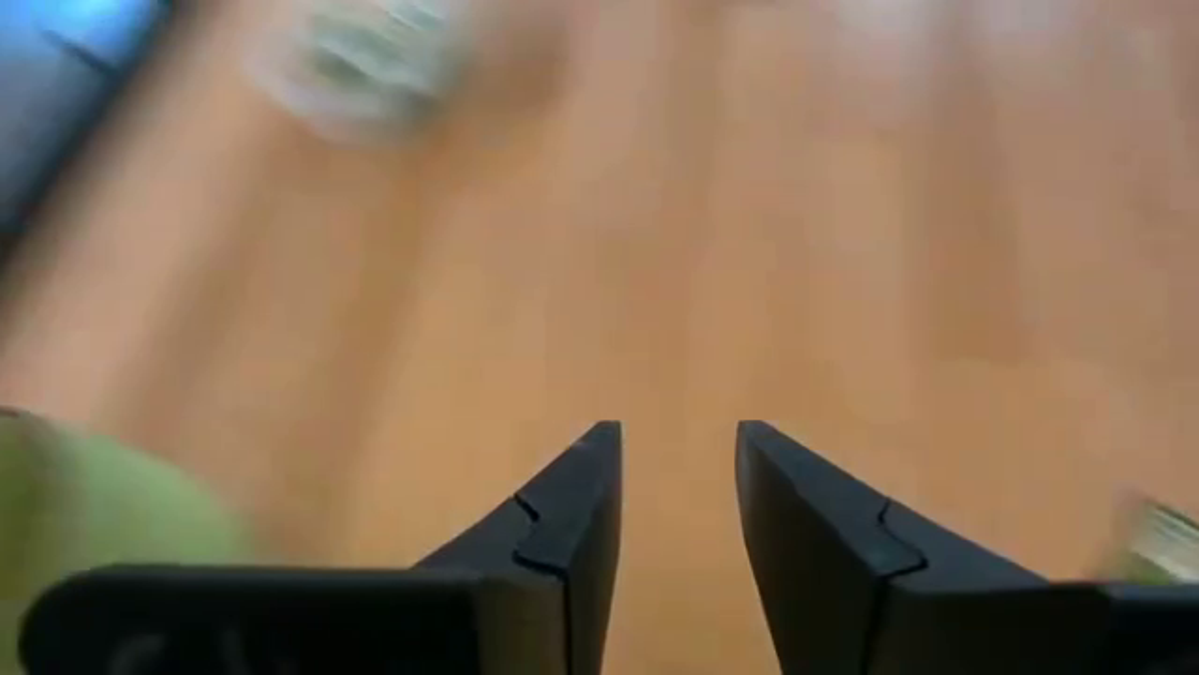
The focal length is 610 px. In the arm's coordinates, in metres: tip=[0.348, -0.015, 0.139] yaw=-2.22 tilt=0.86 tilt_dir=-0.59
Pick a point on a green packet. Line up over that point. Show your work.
Green packet: pixel (1158, 555)
Going straight down, the gripper lands at: (657, 574)
Offset right in the picture ≈ 0.186 m
Offset up in the picture ≈ 0.003 m
Picture right, in the arm's axes = (cos(yaw), sin(yaw)) = (cos(-2.22), sin(-2.22)) = (-0.605, -0.797)
Picture up, in the arm's axes = (-sin(yaw), cos(yaw)) = (0.797, -0.605)
Move = offset right · picture right + offset up · picture up = 0.186 · (-0.605, -0.797) + 0.003 · (0.797, -0.605) = (-0.110, -0.150) m
Goal = tip + move = (0.348, -0.015) + (-0.110, -0.150) = (0.238, -0.165) m
Length of the move = √((-0.110)² + (-0.150)²) = 0.186 m
Already lined up (within 0.02 m)? 0.186 ≥ 0.02, so no
